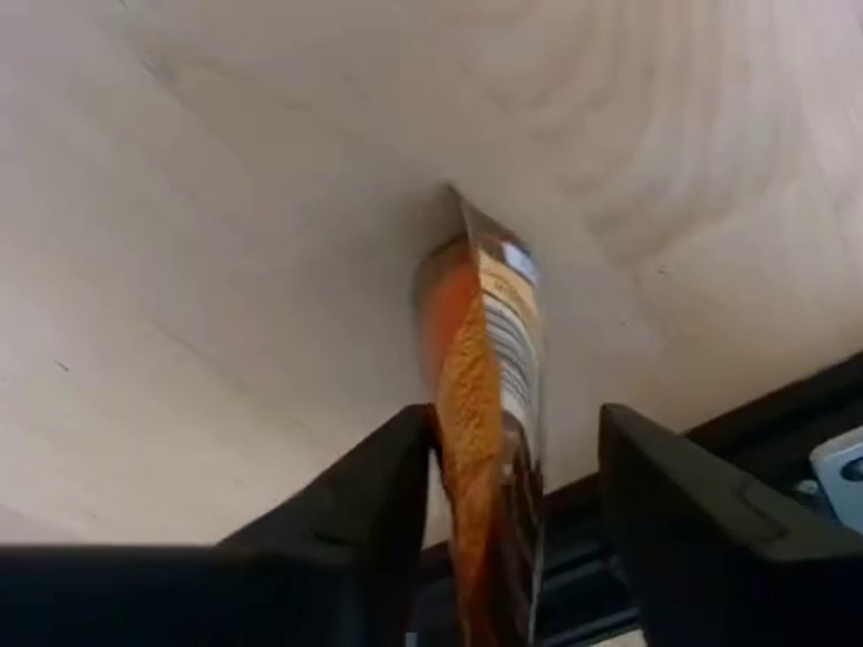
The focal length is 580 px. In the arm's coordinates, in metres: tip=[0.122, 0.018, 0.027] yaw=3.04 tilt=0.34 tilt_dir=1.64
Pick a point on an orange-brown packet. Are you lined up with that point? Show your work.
Orange-brown packet: pixel (484, 342)
Spot straight below the gripper: (495, 307)
Gap right in the image: about -0.006 m
Gap up in the image: about 0.021 m (measured in the arm's xy plane; from this camera angle, the point appears below the landing spot)
Image right, in the arm's axes = (cos(yaw), sin(yaw)) = (cos(3.04), sin(3.04)) = (-0.995, 0.101)
Image up, in the arm's axes = (-sin(yaw), cos(yaw)) = (-0.101, -0.995)
Move = gap right * image right + gap up * image up = -0.006 * (-0.995, 0.101) + 0.021 * (-0.101, -0.995) = (0.004, -0.022) m
Goal = tip + move = (0.122, 0.018) + (0.004, -0.022) = (0.126, -0.004) m
Length of the move = sqrt(0.004^2 + (-0.022)^2) = 0.022 m
Lined up (within 0.02 m)? 0.022 >= 0.02, so no
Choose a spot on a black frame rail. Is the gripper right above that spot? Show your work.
Black frame rail: pixel (849, 389)
Spot straight below the gripper: (495, 307)
Gap right in the image: about 0.094 m
Gap up in the image: about -0.026 m
Image right, in the arm's axes = (cos(yaw), sin(yaw)) = (cos(3.04), sin(3.04)) = (-0.995, 0.101)
Image up, in the arm's axes = (-sin(yaw), cos(yaw)) = (-0.101, -0.995)
Move = gap right * image right + gap up * image up = 0.094 * (-0.995, 0.101) + (-0.026) * (-0.101, -0.995) = (-0.091, 0.035) m
Goal = tip + move = (0.122, 0.018) + (-0.091, 0.035) = (0.031, 0.053) m
Length of the move = sqrt((-0.091)^2 + 0.035^2) = 0.097 m
Lined up (within 0.02 m)? 0.097 >= 0.02, so no
